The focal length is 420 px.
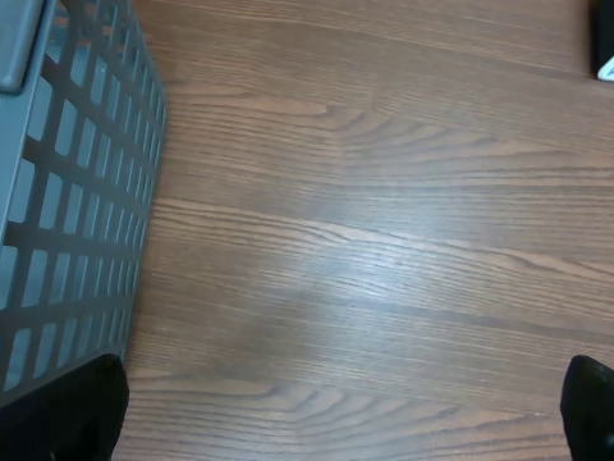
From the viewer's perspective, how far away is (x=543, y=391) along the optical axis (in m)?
0.404

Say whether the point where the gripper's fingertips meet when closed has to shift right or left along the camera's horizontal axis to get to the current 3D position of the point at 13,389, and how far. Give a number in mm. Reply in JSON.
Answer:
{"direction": "left", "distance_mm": 137}

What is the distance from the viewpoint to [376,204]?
16.72 inches

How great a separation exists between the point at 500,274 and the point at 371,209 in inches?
5.95

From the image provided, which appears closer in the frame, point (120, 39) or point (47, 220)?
point (47, 220)

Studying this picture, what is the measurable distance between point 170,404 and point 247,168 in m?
0.238

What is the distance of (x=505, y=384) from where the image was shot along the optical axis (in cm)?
40.4

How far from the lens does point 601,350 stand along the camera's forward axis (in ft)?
1.344

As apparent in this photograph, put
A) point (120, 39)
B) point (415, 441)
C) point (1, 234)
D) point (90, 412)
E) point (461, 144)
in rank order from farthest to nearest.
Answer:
point (461, 144), point (415, 441), point (120, 39), point (1, 234), point (90, 412)

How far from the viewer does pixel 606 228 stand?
42.6 centimetres

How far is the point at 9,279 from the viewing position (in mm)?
186

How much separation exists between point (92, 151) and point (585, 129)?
0.479m

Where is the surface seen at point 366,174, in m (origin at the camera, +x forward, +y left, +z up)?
(0.429, -0.062, 0.058)

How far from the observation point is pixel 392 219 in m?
0.423

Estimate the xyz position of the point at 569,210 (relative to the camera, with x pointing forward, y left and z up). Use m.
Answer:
(0.428, -0.285, 0.022)

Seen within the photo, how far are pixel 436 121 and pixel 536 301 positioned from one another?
0.218 m

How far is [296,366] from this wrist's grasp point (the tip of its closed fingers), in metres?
0.325

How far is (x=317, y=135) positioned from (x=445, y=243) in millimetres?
174

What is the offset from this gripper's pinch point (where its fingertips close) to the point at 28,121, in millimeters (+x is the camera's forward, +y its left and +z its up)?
(79, 117, 78)

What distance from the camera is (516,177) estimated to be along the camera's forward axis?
431 millimetres

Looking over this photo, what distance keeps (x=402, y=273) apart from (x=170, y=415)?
0.853 ft

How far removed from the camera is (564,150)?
436 mm

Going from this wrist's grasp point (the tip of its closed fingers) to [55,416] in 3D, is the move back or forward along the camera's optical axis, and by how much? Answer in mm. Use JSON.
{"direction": "back", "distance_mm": 18}

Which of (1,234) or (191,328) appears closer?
(1,234)

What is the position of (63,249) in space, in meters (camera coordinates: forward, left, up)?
(0.225, 0.126, -0.010)

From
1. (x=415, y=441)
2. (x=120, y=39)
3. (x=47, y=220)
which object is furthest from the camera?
(x=415, y=441)

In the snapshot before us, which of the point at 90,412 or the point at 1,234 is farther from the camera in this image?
the point at 1,234
